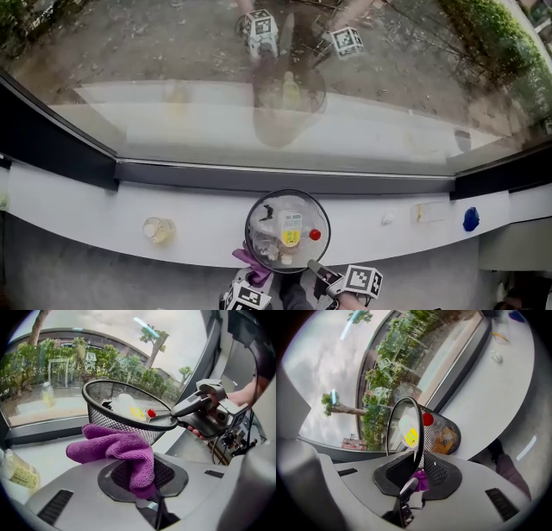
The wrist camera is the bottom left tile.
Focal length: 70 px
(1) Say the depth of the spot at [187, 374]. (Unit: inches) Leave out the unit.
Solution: 24.3
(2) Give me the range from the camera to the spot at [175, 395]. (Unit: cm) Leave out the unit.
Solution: 80.4
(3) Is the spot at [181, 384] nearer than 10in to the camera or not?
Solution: no
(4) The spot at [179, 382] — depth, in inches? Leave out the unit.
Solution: 26.3
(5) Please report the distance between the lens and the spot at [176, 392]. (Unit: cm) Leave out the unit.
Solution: 77.9
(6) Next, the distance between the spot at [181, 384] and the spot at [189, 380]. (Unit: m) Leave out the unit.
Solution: 0.148
